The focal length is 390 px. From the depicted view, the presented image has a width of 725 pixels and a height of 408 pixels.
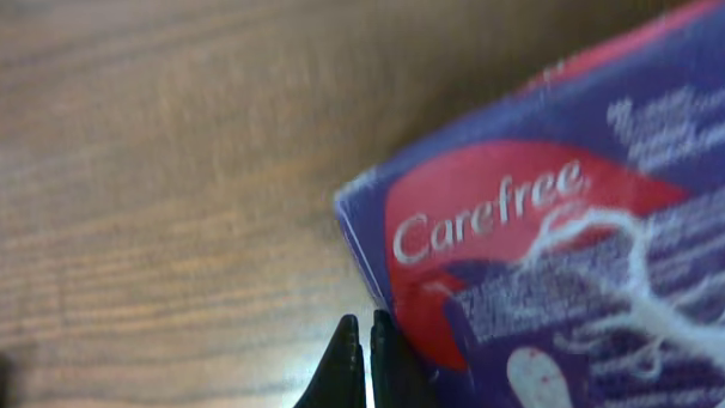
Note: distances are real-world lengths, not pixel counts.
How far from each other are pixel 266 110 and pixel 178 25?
0.190 feet

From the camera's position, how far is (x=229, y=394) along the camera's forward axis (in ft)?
0.50

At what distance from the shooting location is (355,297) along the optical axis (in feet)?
0.47

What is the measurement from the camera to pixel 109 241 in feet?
0.55

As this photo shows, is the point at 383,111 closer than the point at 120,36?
Yes

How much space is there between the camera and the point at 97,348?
166 mm

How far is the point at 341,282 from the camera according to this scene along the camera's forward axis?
0.475 feet

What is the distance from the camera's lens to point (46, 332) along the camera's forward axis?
0.17 metres

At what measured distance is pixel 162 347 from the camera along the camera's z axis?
0.16 metres

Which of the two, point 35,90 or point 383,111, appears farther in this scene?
point 35,90

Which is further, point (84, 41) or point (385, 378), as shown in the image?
point (84, 41)

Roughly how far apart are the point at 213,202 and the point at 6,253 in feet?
0.37

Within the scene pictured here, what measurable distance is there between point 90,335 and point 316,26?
16.4 centimetres

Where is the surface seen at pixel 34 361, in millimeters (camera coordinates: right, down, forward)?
(-150, 72, 173)

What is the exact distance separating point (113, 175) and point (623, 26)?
0.21m

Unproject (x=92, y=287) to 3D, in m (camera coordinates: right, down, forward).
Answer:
(-0.119, 0.037, 0.168)

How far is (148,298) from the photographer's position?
0.16 metres

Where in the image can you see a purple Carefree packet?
[550, 254]
